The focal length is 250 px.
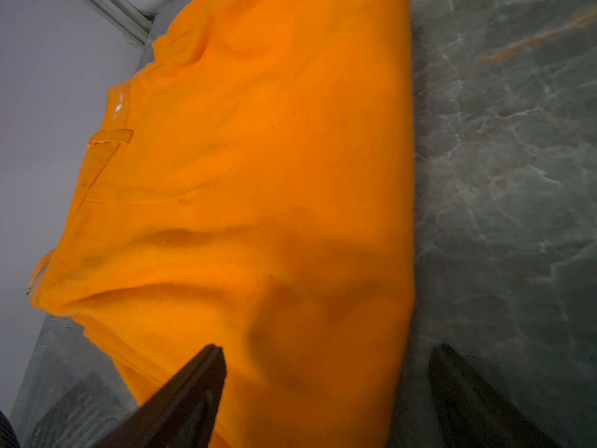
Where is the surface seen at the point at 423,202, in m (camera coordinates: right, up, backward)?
(0.056, 0.009, -0.106)

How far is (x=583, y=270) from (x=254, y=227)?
0.420 feet

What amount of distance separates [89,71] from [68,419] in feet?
1.26

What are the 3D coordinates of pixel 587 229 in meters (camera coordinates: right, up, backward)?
(0.097, -0.002, -0.075)

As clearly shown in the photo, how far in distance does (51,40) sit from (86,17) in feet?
0.18

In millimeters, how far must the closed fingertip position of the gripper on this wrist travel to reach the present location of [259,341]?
30

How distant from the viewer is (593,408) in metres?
0.07

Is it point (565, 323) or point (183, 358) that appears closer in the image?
point (565, 323)

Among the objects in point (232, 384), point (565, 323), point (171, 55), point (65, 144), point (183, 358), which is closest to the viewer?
point (565, 323)

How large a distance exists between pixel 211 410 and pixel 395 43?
15.9 cm

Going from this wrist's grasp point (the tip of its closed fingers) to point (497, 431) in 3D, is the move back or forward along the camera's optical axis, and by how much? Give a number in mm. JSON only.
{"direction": "back", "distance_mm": 38}

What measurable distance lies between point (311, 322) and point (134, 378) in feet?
0.40

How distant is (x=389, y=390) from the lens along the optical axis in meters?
0.09

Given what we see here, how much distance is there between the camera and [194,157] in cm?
17.3

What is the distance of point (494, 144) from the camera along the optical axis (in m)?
0.10

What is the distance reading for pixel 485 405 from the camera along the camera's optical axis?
6.2cm

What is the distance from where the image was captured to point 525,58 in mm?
98

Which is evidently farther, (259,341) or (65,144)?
(65,144)

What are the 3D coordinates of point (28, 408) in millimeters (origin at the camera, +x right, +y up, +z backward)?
(-237, -152, -248)

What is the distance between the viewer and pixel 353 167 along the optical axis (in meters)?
0.11

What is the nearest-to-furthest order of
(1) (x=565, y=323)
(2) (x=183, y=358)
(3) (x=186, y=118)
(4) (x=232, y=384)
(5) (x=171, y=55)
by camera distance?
(1) (x=565, y=323) → (4) (x=232, y=384) → (2) (x=183, y=358) → (3) (x=186, y=118) → (5) (x=171, y=55)

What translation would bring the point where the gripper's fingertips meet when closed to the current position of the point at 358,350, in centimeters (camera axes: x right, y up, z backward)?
(1.4, 0.4, -0.1)

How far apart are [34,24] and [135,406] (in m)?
0.42

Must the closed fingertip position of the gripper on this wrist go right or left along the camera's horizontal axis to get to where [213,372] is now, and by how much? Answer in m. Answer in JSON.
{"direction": "left", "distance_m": 0.039}

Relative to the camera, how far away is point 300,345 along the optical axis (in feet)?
0.34

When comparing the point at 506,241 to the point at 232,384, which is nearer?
the point at 506,241

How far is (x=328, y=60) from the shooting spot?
4.95 inches
